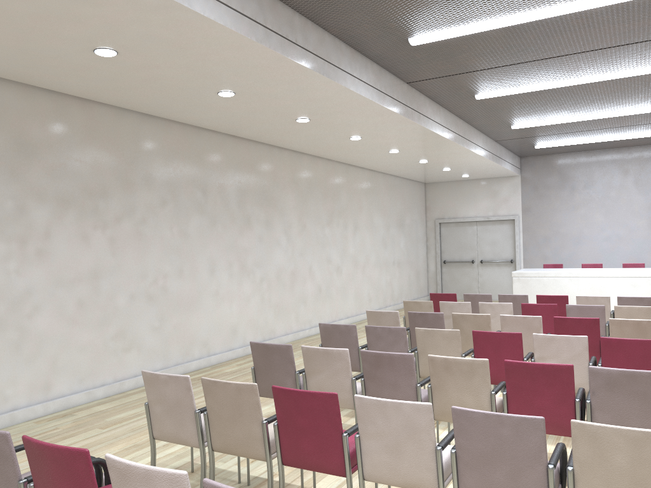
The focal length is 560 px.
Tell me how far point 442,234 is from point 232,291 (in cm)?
936

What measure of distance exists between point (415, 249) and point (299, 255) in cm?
624

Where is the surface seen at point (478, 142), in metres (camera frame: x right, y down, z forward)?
(3.13, -2.09, 11.55)

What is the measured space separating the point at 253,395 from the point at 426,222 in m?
14.0

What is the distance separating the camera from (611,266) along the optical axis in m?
14.5

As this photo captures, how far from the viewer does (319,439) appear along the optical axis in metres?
3.27

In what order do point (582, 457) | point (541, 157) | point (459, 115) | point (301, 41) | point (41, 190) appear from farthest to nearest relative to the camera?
point (541, 157), point (459, 115), point (41, 190), point (301, 41), point (582, 457)

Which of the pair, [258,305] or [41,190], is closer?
[41,190]

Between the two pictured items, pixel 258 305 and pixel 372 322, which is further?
pixel 258 305

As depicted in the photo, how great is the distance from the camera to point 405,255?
15360 millimetres

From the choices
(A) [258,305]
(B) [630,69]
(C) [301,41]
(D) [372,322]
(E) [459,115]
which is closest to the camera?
(C) [301,41]

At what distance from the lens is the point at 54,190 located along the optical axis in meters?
6.21

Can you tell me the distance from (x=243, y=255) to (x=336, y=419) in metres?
6.14

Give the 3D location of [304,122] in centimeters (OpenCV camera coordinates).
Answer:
(-29, -173, 800)

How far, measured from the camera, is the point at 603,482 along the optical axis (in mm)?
2560

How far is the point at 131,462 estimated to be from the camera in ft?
7.27

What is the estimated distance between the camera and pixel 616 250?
47.4 feet

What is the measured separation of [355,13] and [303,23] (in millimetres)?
522

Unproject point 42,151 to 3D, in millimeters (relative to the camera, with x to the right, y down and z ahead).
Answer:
(-3058, -1007, 6101)

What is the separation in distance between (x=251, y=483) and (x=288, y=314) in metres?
6.14

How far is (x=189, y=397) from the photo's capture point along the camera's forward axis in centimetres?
375

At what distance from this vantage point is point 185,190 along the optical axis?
799cm
